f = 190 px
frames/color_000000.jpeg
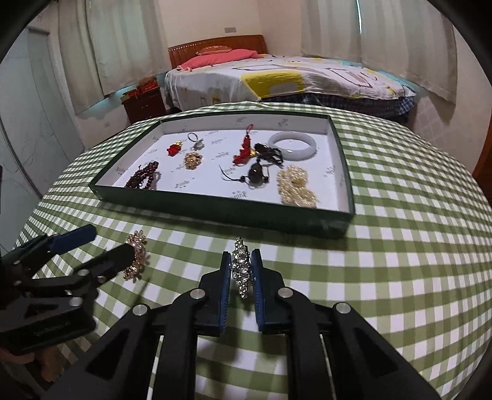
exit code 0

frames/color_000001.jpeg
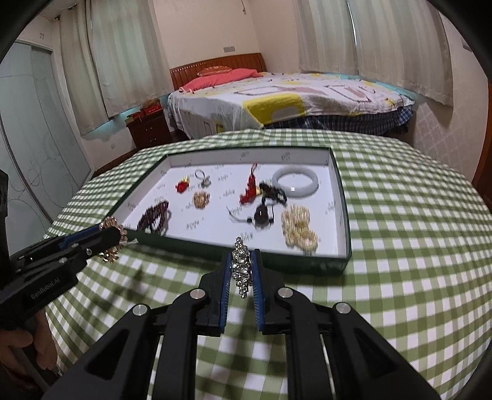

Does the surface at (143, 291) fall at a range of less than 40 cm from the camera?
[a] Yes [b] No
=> a
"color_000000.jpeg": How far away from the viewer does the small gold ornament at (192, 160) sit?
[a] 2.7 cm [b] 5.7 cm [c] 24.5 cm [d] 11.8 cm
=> c
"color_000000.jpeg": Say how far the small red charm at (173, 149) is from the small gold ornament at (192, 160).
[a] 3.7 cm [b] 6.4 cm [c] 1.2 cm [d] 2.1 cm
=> b
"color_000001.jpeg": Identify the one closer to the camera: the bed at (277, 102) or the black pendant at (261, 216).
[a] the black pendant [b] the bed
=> a
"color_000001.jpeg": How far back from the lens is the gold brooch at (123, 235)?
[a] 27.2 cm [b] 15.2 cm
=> b
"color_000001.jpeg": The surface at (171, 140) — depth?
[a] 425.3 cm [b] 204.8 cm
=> b
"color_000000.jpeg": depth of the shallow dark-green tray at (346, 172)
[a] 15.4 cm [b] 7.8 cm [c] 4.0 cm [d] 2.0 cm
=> a
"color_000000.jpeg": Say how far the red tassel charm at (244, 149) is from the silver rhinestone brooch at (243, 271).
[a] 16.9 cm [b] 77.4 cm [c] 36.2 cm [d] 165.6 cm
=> a
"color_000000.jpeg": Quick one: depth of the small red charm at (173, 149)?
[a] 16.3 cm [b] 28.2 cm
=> b
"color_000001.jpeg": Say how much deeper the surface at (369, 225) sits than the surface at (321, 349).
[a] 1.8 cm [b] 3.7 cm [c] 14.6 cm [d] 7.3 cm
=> c
